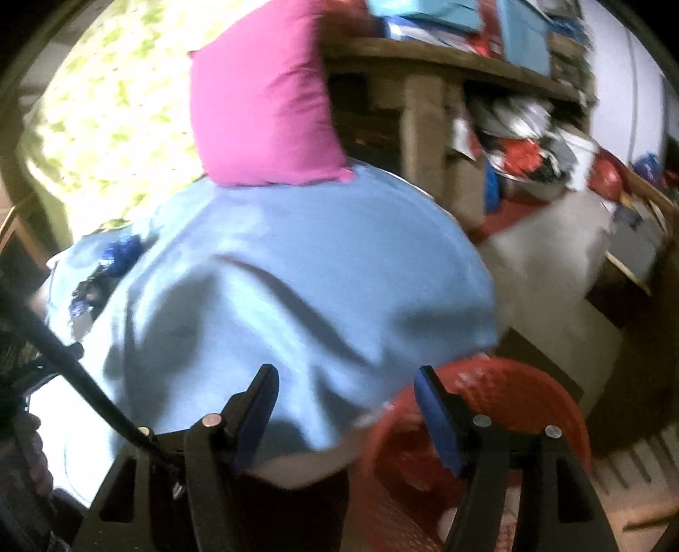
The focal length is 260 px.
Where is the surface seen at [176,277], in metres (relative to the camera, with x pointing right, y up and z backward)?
(-0.233, 0.031, -0.311)

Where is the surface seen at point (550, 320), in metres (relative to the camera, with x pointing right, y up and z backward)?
(0.620, -0.063, -0.600)

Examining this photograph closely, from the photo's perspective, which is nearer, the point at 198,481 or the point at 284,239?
the point at 198,481

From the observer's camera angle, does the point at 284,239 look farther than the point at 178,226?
No

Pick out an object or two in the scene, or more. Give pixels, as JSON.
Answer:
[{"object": "red mesh basket", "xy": [509, 390]}, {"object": "black cable", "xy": [71, 364]}]

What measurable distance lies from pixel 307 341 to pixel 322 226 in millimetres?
165

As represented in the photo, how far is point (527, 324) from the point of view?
61.5 cm

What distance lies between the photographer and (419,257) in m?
0.276

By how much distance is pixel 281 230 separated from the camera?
0.327m

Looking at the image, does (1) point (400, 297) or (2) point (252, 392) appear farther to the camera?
(1) point (400, 297)

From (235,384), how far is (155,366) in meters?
0.108

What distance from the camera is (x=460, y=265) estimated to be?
275 mm

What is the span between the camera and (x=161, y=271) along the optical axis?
1.092ft

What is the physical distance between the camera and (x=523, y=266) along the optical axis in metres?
0.751

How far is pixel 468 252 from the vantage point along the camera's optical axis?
0.936 ft

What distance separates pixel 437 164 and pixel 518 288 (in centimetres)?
46.8

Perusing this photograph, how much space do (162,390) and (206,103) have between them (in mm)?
480

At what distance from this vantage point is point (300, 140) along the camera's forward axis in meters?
0.328
